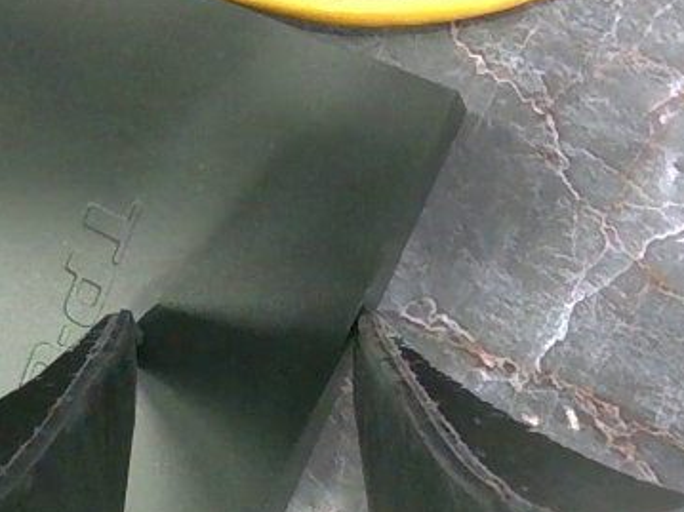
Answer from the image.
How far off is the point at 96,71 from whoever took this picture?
About 14.9 cm.
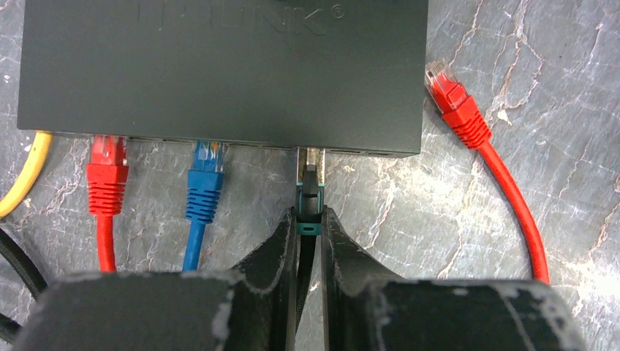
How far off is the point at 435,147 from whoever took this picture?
About 15.2 cm.
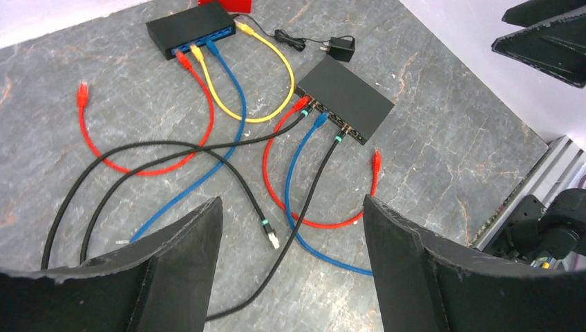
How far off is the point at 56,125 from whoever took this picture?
About 43.7 cm.
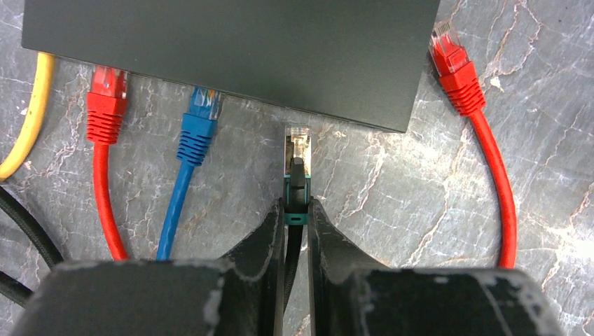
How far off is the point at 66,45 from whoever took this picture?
About 12.0 cm.
